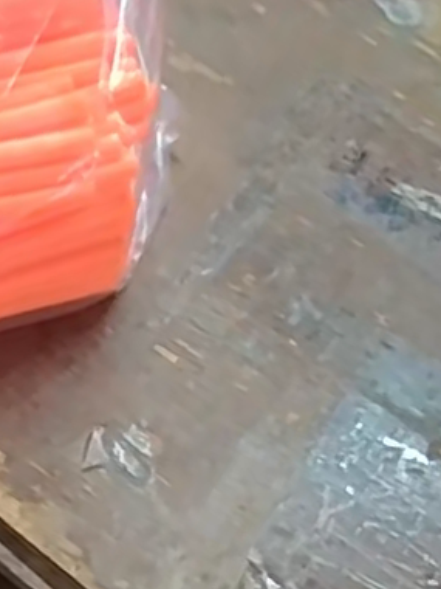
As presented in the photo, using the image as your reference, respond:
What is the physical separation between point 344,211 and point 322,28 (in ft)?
0.462

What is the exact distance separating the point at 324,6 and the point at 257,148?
0.126 m

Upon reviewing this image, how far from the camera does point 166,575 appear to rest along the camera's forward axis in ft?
1.274

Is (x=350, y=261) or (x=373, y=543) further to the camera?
(x=350, y=261)

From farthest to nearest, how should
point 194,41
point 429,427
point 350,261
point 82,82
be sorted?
1. point 194,41
2. point 350,261
3. point 429,427
4. point 82,82

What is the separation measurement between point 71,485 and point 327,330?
157 millimetres

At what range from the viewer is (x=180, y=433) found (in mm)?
428

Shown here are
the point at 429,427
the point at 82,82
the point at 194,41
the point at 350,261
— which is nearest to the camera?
the point at 82,82

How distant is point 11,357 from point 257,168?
0.180m

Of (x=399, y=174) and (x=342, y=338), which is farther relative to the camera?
(x=399, y=174)

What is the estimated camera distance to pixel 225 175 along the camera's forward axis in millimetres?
514

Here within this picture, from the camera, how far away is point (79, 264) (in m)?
0.417

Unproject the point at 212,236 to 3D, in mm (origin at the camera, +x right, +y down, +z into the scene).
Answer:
(-5, -31, 492)

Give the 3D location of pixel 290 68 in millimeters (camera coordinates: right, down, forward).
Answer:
(41, -135, 561)

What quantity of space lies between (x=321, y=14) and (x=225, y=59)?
2.97 inches

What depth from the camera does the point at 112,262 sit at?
1.404ft

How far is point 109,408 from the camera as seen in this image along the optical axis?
1.423 ft

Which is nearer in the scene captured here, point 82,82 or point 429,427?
point 82,82

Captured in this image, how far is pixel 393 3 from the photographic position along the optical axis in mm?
596

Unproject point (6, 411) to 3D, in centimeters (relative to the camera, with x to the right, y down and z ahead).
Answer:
(-10.6, 5.8, 42.5)

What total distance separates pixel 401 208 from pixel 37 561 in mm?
280

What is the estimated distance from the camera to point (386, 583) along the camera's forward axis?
39.6 centimetres

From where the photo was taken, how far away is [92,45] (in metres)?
0.380
